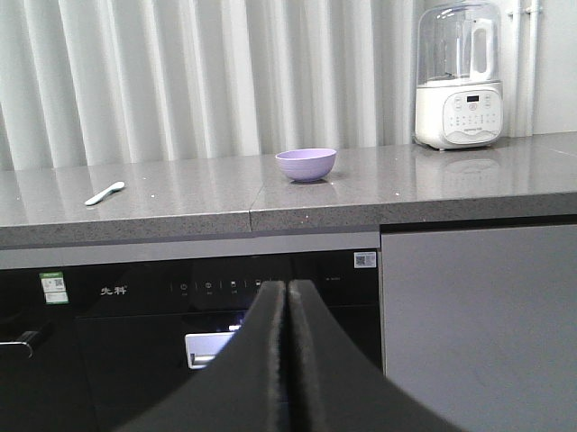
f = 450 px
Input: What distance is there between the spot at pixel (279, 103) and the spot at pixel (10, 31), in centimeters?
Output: 85.4 cm
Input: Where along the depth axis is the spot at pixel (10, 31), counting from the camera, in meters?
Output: 1.378 m or so.
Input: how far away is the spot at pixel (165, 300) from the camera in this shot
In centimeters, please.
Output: Around 84.5 cm.
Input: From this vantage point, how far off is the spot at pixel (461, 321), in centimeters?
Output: I'd estimate 82.1 cm.
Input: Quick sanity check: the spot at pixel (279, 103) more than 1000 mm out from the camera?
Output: yes
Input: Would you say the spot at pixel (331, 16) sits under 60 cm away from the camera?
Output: no
